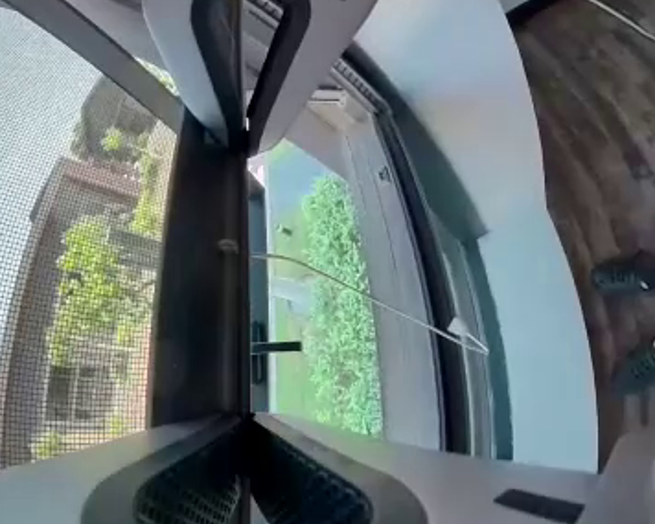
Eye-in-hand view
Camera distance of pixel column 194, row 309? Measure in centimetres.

9.6 cm

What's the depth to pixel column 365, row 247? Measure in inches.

20.1 in

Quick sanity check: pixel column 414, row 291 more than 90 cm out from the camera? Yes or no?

No

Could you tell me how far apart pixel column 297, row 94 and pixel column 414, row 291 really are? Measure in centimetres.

36.4 cm

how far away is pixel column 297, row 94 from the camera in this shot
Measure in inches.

4.6 in

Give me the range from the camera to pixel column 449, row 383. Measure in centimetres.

37.9 cm

